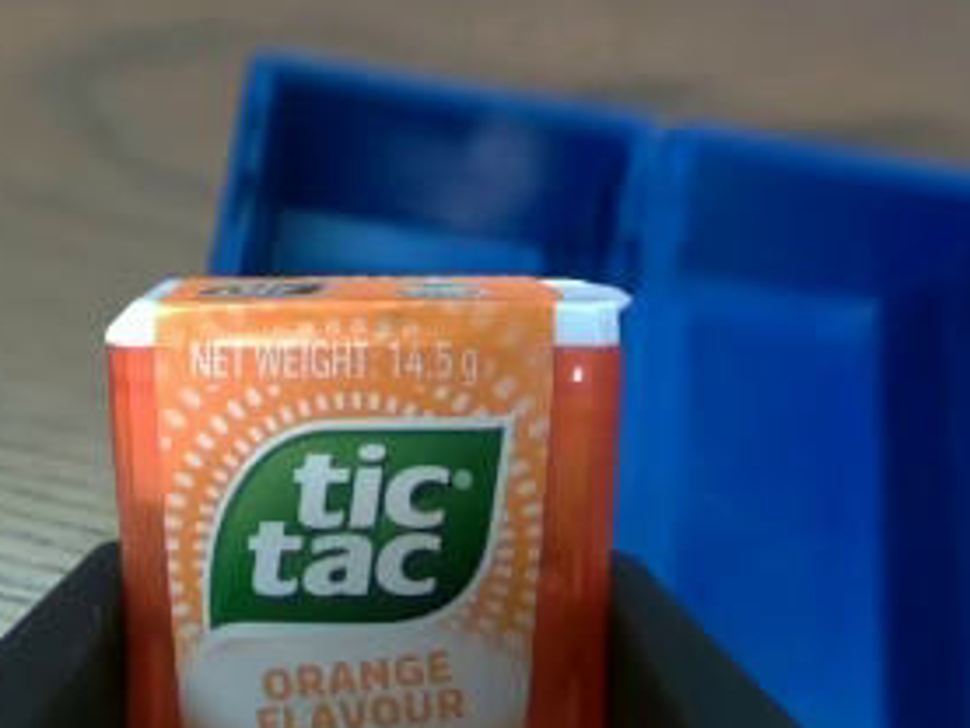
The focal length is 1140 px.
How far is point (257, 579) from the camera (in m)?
0.073
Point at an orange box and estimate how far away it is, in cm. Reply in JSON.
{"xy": [362, 421], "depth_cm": 7.2}
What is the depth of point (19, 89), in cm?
35.3
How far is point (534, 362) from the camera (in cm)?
7.2
